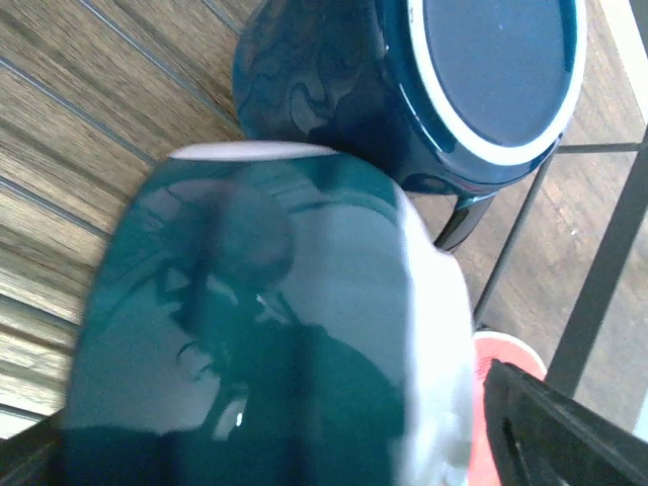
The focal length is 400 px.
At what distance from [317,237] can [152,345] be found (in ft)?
0.111

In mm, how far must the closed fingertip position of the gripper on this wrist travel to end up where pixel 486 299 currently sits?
218

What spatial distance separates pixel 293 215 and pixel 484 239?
23.4 centimetres

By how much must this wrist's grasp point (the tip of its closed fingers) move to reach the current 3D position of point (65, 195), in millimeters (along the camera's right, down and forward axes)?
(-94, -51, 46)

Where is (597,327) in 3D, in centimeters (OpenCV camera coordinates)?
(9.0, 2.8, 12.7)

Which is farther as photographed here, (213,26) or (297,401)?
(213,26)

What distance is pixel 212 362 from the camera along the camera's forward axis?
62 mm

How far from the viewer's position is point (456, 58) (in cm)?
8.3

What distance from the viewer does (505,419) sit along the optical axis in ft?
0.276

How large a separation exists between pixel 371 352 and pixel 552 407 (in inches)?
1.34

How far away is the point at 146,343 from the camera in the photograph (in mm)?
62

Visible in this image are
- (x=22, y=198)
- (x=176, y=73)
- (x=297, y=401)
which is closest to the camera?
(x=297, y=401)

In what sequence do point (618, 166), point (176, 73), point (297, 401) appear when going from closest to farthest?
point (297, 401)
point (176, 73)
point (618, 166)

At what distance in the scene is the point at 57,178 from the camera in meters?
0.140

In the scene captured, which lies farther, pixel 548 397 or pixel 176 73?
pixel 176 73

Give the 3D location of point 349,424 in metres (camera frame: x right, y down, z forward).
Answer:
(0.004, 0.029, 0.062)

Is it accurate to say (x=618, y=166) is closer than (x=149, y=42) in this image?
No

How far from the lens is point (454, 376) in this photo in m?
0.076

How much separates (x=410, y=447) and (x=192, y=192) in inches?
2.43

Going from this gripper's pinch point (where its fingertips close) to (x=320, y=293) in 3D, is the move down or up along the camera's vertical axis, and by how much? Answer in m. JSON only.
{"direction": "up", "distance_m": 0.026}

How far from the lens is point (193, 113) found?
6.41 inches

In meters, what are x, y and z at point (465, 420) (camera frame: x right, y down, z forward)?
(0.028, 0.035, 0.076)

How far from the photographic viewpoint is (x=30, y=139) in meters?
0.134

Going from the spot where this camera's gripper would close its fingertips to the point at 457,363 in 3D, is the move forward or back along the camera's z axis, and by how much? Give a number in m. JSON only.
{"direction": "back", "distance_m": 0.017}

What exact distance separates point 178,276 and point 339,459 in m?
0.040

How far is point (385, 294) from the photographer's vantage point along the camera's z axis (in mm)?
73

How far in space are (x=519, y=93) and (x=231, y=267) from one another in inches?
3.10
